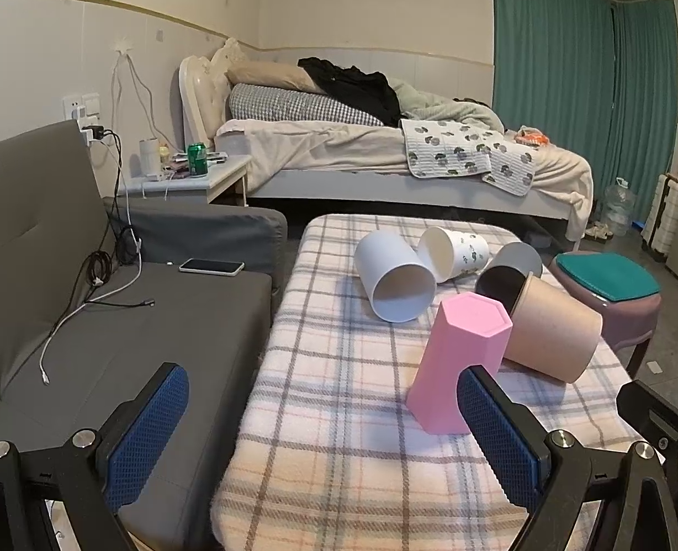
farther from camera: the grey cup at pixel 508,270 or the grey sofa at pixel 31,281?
the grey sofa
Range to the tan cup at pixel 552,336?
9.8 inches
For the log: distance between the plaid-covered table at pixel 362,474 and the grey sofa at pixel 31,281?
29.7 inches
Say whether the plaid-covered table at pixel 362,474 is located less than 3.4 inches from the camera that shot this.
no
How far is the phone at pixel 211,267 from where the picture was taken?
32.8 inches
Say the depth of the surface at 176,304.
27.5 inches
